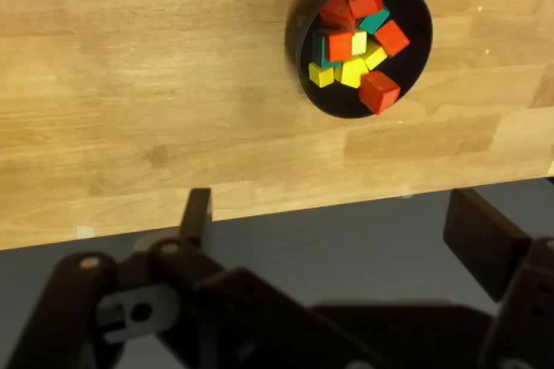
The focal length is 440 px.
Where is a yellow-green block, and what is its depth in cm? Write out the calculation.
Location: (350, 72)
Endpoints: (343, 83), (361, 57)
Size in pixels = √((361 - 343)² + (83 - 57)²) = 32 px
Physical size ≈ 3.9 cm
Distance from the camera = focal length × physical size / size in pixels = 440 × 3.9 / 32 = 53.6 cm
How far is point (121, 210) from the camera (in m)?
0.632
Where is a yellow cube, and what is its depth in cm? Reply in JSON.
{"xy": [321, 75], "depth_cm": 55.5}
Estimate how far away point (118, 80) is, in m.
0.532
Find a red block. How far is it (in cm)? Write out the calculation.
Location: (379, 89)
Endpoints: (362, 76), (391, 104)
Size in pixels = √((391 - 362)² + (104 - 76)²) = 40 px
Physical size ≈ 5.2 cm
Distance from the camera = focal length × physical size / size in pixels = 440 × 5.2 / 40 = 57.2 cm
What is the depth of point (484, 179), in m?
0.768
